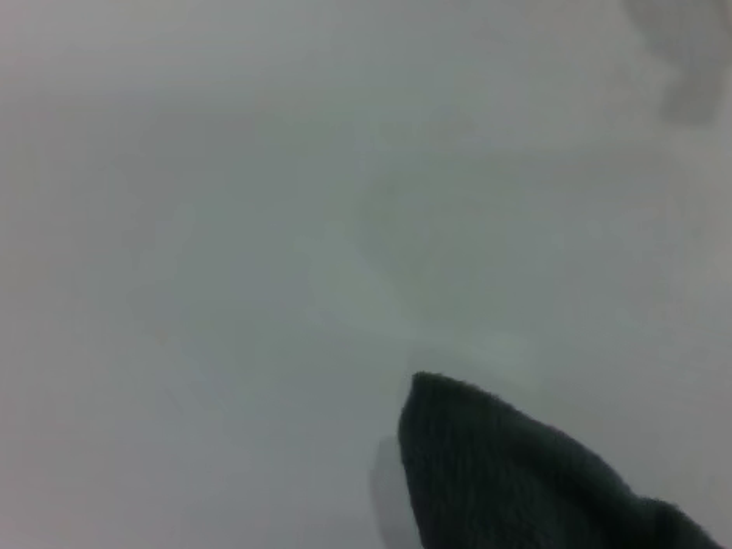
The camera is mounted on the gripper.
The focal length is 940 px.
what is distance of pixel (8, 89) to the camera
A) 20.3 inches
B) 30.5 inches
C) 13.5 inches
C
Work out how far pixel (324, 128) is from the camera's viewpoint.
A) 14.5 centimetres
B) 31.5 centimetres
B
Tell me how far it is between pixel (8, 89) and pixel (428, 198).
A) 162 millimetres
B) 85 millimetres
A
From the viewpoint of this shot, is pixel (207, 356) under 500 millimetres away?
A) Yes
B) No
A
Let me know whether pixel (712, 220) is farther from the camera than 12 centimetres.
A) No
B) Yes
B
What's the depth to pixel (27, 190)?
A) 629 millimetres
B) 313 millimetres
B
